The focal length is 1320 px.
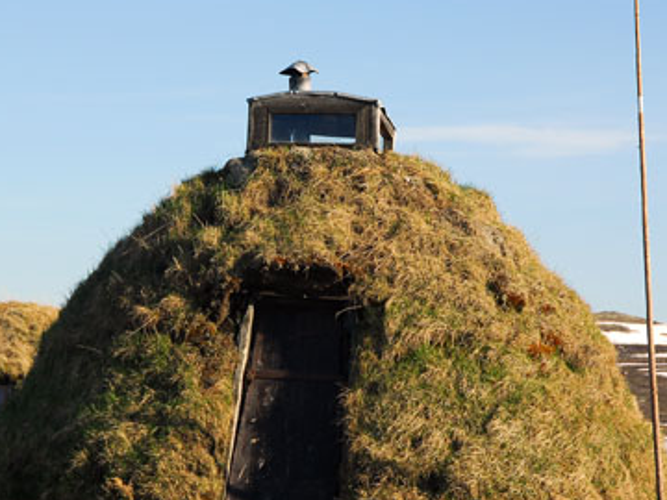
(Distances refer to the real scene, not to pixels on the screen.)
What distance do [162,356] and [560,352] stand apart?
575cm

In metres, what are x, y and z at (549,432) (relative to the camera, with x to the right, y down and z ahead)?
(2.87, 2.43, 17.76)

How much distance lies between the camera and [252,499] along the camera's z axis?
17.3m

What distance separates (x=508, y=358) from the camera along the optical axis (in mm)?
18229

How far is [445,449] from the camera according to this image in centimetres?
1719

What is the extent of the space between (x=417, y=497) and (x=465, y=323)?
2.70m

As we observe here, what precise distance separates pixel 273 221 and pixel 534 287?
160 inches

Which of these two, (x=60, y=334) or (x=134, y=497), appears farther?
(x=60, y=334)

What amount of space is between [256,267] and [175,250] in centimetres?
169

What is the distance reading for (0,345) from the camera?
37923 mm

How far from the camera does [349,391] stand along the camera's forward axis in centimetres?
1773

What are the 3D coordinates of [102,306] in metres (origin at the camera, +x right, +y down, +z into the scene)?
(-3.45, 0.85, 19.67)

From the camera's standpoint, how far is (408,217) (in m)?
19.6

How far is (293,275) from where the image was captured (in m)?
18.5

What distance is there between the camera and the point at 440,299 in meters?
18.6

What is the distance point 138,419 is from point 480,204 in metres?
7.00

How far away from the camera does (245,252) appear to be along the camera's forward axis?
18571 millimetres

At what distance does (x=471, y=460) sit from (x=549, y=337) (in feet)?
9.51

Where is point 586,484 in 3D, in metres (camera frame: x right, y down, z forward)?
(3.34, 3.10, 17.71)
